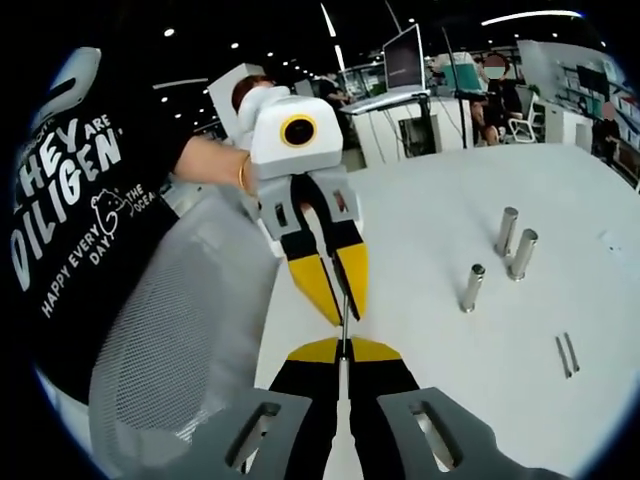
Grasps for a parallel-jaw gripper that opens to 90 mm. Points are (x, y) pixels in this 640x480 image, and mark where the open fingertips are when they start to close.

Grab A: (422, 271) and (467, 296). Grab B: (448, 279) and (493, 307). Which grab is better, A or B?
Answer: B

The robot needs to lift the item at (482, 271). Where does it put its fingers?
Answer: [[456, 284], [488, 294]]

